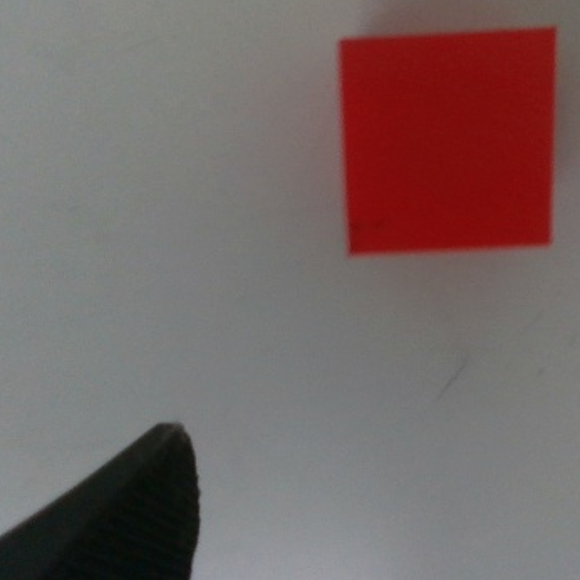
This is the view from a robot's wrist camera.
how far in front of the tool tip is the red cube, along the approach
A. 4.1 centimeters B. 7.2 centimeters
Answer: B.
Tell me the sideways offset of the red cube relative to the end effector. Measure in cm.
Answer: 0.8 centimeters to the right
